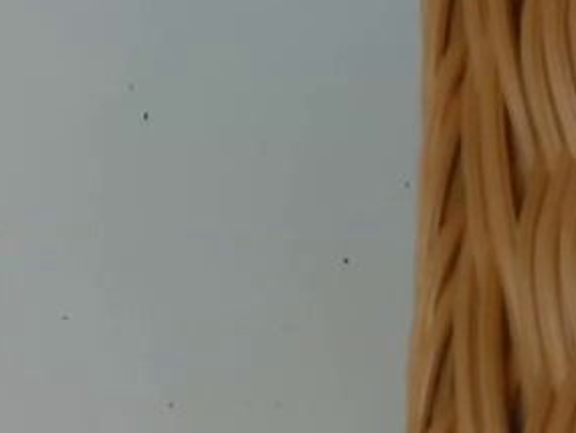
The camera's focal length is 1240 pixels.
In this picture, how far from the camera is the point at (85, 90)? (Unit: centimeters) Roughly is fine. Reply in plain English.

Somewhere near 25 cm.

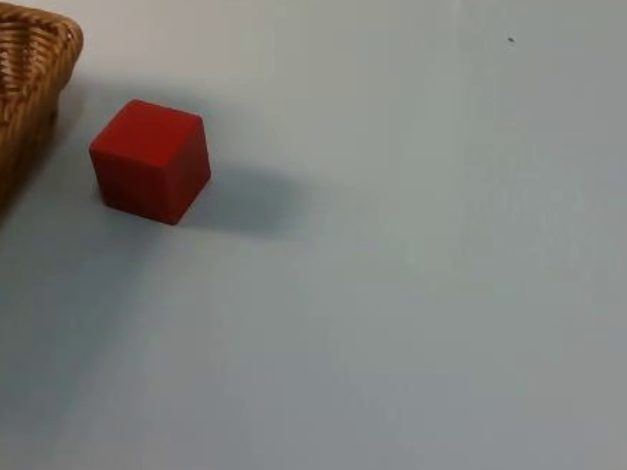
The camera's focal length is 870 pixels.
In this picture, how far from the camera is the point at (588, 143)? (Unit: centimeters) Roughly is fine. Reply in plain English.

Somewhere near 59 cm.

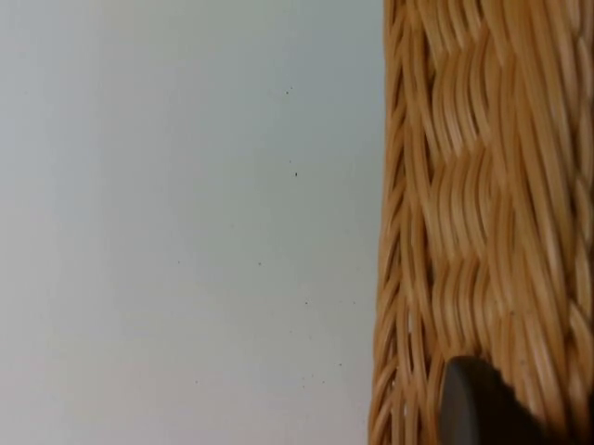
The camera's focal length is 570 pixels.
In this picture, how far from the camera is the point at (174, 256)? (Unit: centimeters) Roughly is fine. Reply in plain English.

Somewhere near 23 cm.

